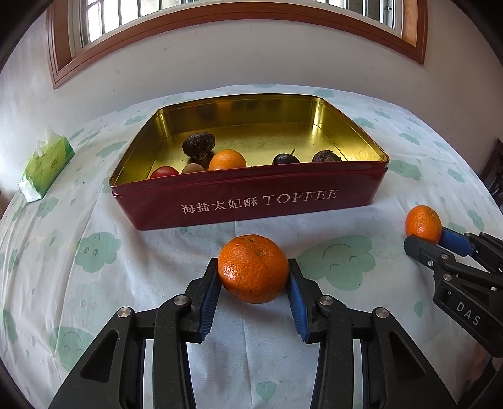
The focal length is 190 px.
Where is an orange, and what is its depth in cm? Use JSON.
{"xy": [254, 267], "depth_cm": 9.5}
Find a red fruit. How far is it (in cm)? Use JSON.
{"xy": [165, 170], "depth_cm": 16.1}
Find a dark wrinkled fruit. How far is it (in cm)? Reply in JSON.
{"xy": [200, 144], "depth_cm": 19.4}
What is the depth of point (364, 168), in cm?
13.0
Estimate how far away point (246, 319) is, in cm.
10.6
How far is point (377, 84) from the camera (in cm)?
50.1
